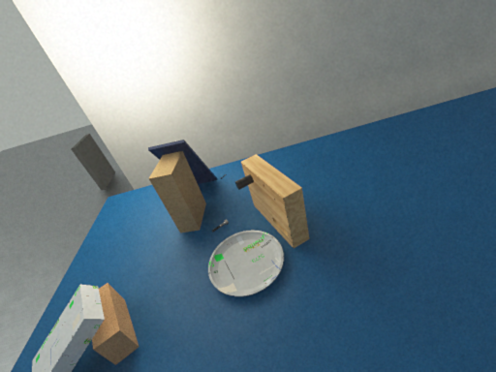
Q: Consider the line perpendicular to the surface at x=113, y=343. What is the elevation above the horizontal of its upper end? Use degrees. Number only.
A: 0
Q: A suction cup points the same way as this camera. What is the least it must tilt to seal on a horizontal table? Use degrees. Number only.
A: 55
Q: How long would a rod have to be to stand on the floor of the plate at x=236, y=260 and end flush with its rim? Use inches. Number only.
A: 0.4
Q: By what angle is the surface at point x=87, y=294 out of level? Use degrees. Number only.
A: 57
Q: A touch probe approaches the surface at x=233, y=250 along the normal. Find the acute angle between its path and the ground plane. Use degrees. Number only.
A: 89
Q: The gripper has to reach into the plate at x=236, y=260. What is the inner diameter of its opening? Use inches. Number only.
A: 5.4
